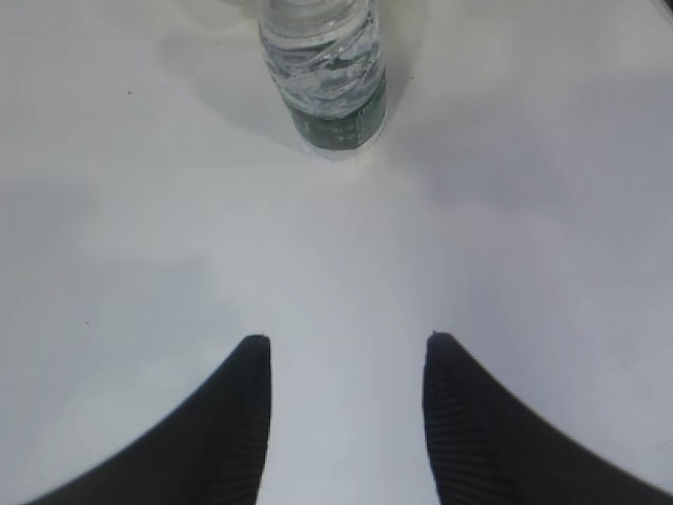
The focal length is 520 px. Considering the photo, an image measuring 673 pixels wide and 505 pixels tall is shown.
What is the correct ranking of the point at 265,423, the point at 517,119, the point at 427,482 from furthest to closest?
1. the point at 517,119
2. the point at 427,482
3. the point at 265,423

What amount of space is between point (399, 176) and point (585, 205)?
0.381 ft

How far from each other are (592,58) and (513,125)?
0.07 meters

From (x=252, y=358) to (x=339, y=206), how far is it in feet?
0.79

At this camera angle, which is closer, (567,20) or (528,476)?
(528,476)

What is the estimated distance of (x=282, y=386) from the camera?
325 mm

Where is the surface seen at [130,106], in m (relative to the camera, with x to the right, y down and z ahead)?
(-0.147, -0.091, 0.370)

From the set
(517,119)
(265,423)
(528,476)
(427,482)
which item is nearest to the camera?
(528,476)

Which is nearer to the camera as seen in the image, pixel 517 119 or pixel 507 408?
pixel 507 408

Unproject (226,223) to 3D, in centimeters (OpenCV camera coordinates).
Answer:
(-7.4, -0.8, 34.7)

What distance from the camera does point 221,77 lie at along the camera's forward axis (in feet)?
1.20

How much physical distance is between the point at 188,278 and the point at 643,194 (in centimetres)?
29.2

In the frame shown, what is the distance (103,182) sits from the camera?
362 mm

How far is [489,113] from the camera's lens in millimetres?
341

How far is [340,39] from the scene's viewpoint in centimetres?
21.7

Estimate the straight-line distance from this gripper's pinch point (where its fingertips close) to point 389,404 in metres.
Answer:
0.21

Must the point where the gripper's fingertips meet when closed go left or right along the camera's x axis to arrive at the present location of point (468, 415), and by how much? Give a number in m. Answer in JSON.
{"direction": "right", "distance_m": 0.019}

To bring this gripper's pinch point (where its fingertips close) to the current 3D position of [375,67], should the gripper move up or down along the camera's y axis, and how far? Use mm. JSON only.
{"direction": "up", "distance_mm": 113}

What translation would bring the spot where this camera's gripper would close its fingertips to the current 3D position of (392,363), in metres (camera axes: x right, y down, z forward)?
(0.032, 0.047, 0.199)

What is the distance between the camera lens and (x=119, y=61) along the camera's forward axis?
37.7 centimetres

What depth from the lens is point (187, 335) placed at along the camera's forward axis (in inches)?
13.28

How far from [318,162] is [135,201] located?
0.423 feet

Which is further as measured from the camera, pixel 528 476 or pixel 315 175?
pixel 315 175

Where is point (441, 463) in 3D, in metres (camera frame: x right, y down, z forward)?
(0.021, 0.046, 0.105)

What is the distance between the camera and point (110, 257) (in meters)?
0.35

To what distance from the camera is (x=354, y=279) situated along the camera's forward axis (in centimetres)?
33.1

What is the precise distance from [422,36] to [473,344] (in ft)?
0.68
